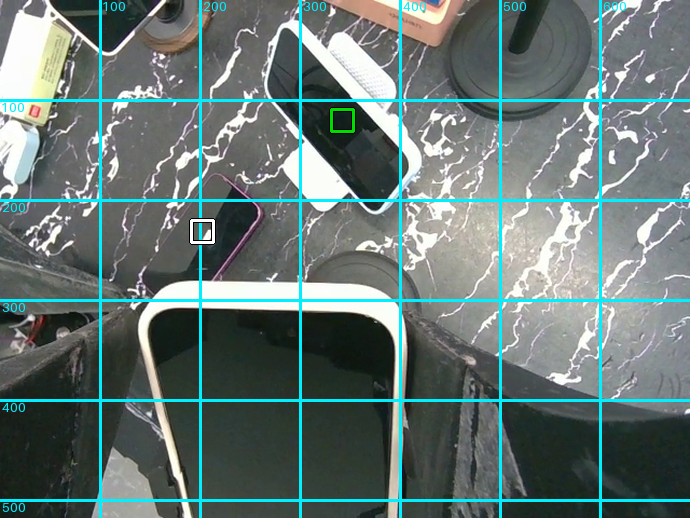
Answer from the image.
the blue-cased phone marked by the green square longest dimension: 6.0 inches
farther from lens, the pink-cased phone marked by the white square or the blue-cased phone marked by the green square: the pink-cased phone
